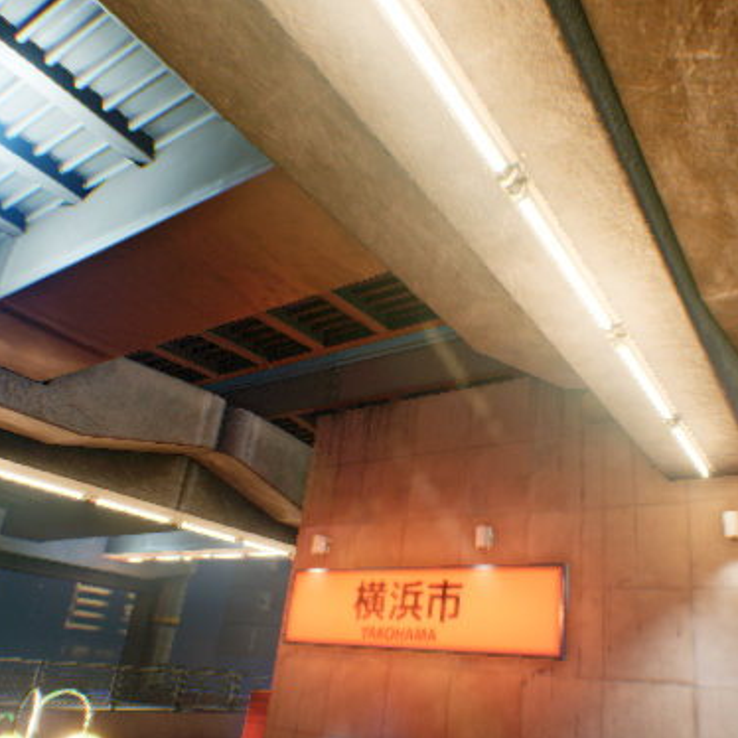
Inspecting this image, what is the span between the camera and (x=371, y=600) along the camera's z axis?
13.1 metres

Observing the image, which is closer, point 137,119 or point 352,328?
point 137,119

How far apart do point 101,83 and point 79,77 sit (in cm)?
24

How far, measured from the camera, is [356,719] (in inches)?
485

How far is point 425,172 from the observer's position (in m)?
5.09

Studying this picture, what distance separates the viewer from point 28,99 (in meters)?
9.56

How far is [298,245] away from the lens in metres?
8.66

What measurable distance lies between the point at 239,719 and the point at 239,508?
349 inches

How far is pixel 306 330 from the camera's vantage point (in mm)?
14074

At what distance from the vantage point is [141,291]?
33.9 feet

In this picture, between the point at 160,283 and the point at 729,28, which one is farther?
the point at 160,283

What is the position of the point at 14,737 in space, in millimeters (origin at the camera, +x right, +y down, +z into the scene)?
(-2068, 2195, 3836)

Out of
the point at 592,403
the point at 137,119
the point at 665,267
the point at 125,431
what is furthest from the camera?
the point at 125,431

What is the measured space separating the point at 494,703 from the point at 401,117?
10.1 meters

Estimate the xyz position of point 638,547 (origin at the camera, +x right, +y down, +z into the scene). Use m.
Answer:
(4.74, 3.14, 10.28)

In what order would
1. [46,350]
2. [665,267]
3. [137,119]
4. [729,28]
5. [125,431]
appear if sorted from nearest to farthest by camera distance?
[729,28], [665,267], [137,119], [46,350], [125,431]

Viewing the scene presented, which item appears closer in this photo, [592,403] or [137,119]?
[137,119]

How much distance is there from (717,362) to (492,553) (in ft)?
20.6

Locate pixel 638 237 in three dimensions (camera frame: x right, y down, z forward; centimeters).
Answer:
(232, -111, 528)

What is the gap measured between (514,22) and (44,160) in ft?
28.1

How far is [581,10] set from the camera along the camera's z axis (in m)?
4.40

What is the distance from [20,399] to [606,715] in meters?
12.6

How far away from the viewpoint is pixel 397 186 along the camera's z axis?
617 cm
